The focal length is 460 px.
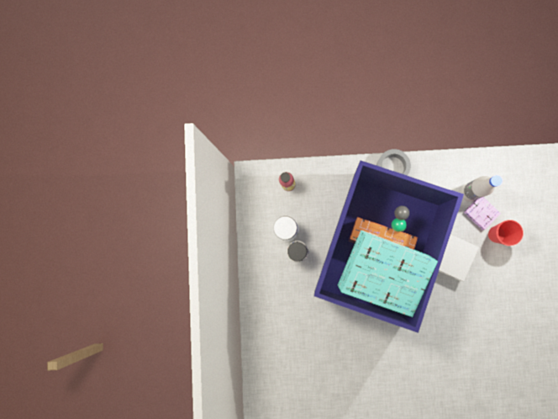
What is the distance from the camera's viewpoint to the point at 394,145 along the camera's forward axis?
2.116m

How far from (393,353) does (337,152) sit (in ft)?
3.320

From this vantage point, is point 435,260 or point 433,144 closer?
point 435,260

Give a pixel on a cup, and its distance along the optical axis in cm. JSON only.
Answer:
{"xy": [507, 233], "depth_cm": 141.9}

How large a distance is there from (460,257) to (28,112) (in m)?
2.071

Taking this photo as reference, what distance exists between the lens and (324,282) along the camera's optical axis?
147.0cm

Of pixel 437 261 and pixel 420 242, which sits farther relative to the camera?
pixel 420 242

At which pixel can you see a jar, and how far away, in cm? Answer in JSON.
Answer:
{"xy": [297, 251], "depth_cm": 138.3}

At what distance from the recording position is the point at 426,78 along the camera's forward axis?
2.133m

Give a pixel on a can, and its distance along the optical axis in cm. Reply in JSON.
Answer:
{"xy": [286, 228], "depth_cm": 139.1}

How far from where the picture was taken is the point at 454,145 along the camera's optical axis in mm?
2090

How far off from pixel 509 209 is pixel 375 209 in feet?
1.403

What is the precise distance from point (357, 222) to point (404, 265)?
22.7cm

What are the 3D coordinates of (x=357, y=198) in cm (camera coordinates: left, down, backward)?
(-25.7, -3.4, -148.7)

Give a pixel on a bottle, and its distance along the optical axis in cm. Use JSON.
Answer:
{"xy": [286, 181], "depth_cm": 137.1}

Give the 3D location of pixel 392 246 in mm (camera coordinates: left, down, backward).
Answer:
(-306, 98, -1218)

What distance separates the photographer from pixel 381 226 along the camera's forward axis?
139.3cm

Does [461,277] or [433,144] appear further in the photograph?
[433,144]

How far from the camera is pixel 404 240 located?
1381 millimetres

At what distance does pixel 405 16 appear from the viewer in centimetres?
217.2

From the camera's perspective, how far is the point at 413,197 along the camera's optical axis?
1.472 m
